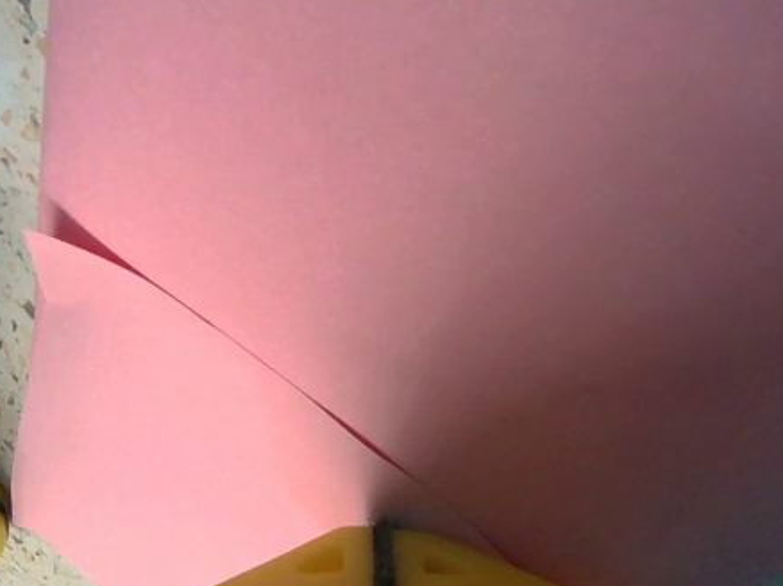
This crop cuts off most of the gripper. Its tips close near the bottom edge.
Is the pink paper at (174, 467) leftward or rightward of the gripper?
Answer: left
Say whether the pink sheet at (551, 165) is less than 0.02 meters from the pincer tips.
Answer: no
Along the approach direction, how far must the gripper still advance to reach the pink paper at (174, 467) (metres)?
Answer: 0.021 meters
